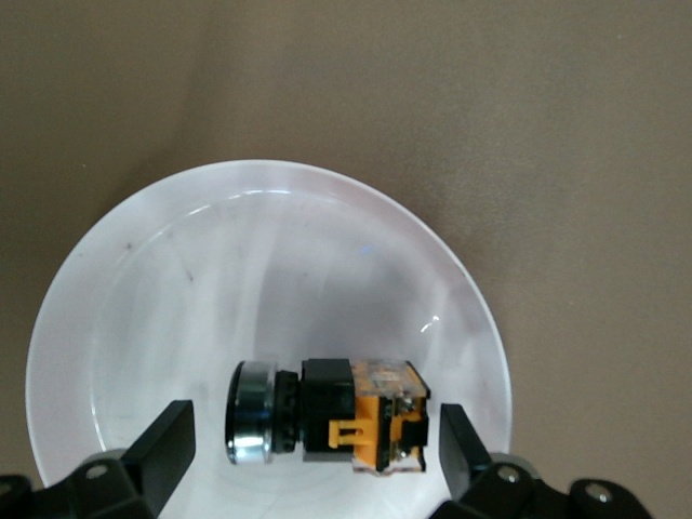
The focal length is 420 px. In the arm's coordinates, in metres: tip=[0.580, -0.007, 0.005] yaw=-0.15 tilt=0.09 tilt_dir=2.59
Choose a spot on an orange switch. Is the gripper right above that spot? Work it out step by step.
Orange switch: pixel (330, 415)
Where the gripper would land: (321, 413)
Offset right in the picture ≈ 0.006 m
Offset up in the picture ≈ 0.011 m
Picture right, in the arm's axes = (cos(yaw), sin(yaw)) = (cos(-0.15), sin(-0.15)) = (0.989, -0.149)
Picture up, in the arm's axes = (-sin(yaw), cos(yaw)) = (0.149, 0.989)
Move = offset right · picture right + offset up · picture up = 0.006 · (0.989, -0.149) + 0.011 · (0.149, 0.989) = (0.008, 0.010) m
Target = tip + move = (0.580, -0.007) + (0.008, 0.010) = (0.588, 0.003) m
Distance to move = √(0.008² + 0.010²) = 0.013 m
Lined up (within 0.02 m)? 0.013 < 0.02, so yes
